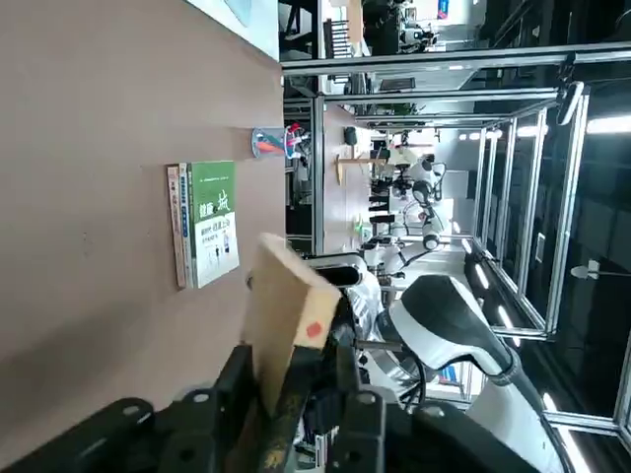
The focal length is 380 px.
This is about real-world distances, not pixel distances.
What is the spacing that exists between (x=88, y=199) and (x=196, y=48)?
1.356 ft

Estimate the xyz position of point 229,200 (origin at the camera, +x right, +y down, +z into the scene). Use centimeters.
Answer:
(-19.0, -9.0, 82.6)

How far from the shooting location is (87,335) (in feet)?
1.72

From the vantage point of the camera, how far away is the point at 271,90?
117.8cm

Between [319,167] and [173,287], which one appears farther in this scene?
[319,167]

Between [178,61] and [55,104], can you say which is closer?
[55,104]

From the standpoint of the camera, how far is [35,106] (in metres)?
0.44

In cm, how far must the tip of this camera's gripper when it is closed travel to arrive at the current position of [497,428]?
39.2

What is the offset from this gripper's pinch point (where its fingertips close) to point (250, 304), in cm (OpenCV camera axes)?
(-2.2, -2.2, 1.9)

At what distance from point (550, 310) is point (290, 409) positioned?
85.87 inches

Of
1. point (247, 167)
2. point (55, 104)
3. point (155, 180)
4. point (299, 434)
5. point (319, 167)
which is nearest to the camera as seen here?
point (299, 434)

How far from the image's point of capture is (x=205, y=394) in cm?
11.1

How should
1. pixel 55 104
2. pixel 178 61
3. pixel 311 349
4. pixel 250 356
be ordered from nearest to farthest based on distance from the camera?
pixel 311 349 < pixel 250 356 < pixel 55 104 < pixel 178 61

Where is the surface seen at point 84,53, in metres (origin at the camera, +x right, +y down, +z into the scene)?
(-0.306, -0.248, 0.498)

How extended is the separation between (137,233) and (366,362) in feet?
1.42

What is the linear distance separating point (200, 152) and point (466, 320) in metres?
0.62

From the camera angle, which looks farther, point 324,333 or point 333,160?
point 333,160

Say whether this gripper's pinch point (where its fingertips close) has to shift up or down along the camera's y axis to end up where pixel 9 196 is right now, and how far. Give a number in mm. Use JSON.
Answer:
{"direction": "up", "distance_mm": 100}

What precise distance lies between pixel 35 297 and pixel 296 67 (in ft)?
3.45

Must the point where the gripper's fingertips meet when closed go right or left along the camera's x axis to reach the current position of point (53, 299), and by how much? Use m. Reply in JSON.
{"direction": "left", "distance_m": 0.319}

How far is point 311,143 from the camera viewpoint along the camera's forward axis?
1.89 m

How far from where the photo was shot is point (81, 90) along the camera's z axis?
1.631 ft

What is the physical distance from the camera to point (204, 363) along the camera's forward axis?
0.84m

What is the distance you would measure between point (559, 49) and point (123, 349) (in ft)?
3.99

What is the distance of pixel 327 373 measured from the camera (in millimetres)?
210

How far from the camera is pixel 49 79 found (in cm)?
45.3

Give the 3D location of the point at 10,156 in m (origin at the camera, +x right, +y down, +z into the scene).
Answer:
(-0.333, -0.093, 0.412)
